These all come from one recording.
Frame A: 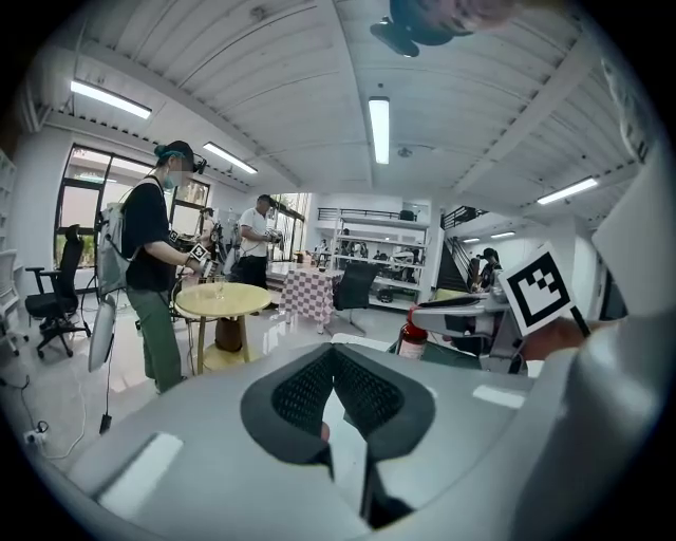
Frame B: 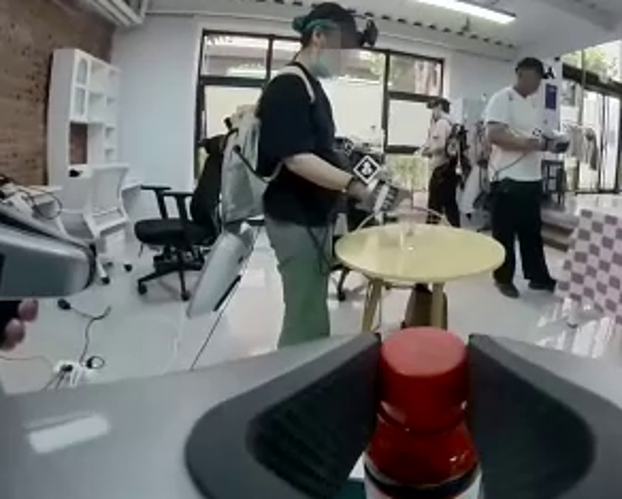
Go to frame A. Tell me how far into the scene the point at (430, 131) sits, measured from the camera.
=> 1.58 meters
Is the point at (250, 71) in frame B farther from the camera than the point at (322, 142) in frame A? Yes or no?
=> yes
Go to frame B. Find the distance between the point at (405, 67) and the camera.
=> 4.24 meters
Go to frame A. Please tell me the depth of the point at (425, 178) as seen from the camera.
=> 2.83 meters
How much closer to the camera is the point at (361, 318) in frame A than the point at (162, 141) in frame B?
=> 1.68 meters
